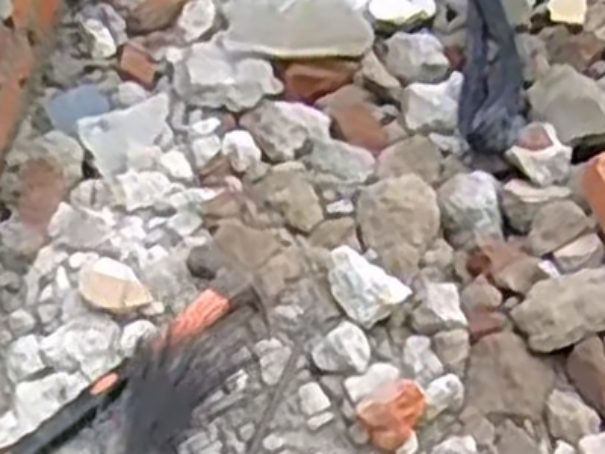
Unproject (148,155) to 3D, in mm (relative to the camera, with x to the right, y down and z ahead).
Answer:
(-151, -71, 1141)

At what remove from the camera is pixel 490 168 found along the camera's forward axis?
1116 millimetres

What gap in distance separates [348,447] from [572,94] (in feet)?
1.562

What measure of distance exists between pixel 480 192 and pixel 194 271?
0.910 feet

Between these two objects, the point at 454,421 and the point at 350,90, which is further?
the point at 350,90

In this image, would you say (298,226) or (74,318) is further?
(298,226)

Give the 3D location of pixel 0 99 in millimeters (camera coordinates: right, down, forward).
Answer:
(-283, -120, 1105)

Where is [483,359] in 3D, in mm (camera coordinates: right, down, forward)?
(153, 113, 942)

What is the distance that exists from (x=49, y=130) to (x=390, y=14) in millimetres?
416

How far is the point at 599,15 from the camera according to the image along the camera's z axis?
129.6cm

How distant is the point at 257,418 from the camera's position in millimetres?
912

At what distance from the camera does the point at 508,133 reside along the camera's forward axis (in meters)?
1.102

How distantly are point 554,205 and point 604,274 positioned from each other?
97mm

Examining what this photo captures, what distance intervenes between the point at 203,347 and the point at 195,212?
0.170 meters

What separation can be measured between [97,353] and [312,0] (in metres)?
0.540

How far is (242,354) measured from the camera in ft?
3.129

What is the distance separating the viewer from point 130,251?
105.0 cm

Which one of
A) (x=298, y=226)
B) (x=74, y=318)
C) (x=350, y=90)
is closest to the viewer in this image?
(x=74, y=318)

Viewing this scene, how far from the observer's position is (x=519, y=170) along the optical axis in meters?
1.086

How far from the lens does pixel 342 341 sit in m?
0.935

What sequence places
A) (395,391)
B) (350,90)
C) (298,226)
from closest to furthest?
1. (395,391)
2. (298,226)
3. (350,90)

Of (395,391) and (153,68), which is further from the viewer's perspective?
(153,68)

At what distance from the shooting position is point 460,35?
1312 mm
